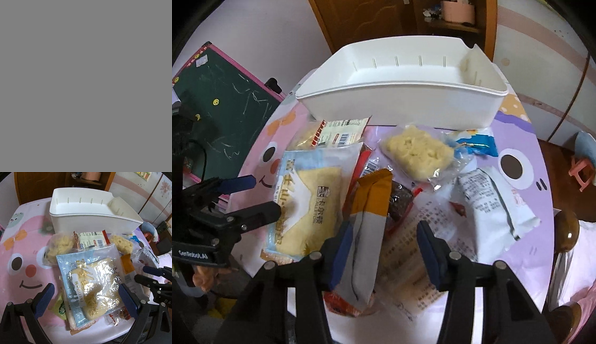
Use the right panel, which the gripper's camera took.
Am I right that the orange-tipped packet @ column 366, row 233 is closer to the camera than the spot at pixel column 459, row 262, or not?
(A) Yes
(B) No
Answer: (B) No
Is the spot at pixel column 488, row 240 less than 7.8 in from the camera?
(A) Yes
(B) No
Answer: (A) Yes
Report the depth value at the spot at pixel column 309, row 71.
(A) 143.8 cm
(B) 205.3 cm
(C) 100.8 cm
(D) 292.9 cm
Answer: (C) 100.8 cm
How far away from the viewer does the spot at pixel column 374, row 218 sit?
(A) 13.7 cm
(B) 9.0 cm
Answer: (A) 13.7 cm
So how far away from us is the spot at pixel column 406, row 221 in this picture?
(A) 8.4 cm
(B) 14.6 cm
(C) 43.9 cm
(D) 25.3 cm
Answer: (B) 14.6 cm
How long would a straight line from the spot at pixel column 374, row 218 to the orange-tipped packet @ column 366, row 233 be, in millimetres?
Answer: 15 mm
